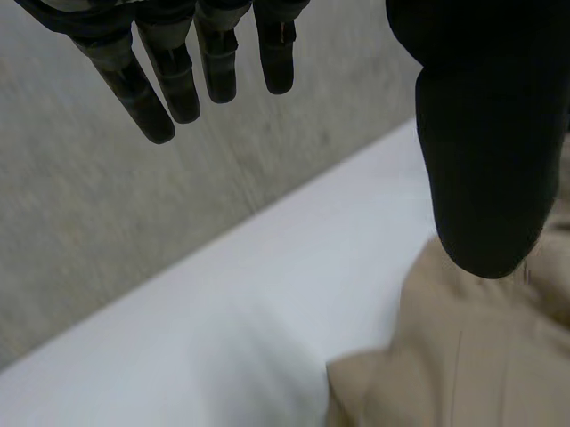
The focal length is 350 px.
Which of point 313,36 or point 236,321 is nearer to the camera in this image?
point 236,321

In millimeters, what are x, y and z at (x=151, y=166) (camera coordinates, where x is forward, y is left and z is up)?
(584, 224, 83)

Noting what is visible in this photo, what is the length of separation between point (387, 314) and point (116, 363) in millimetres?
357

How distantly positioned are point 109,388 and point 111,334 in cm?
10.4

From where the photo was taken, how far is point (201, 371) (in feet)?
1.324

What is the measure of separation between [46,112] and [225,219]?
0.327 metres

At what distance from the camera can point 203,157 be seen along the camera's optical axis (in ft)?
2.040

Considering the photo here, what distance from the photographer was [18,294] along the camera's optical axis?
54.5cm

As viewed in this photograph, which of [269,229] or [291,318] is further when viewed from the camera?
[269,229]

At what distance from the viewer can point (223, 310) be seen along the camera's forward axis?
0.472 m

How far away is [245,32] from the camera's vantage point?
56.9cm

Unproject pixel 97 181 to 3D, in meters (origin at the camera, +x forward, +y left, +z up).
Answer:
(0.551, 0.298, 0.056)

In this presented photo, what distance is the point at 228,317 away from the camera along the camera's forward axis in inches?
18.06

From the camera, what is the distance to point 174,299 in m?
0.531

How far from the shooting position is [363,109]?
0.755 metres

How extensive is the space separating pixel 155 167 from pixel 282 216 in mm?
231

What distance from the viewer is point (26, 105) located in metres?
0.469

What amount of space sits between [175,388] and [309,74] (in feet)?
1.870

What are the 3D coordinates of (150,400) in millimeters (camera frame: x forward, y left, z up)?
(390, 152, -208)

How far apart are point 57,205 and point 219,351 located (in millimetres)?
347
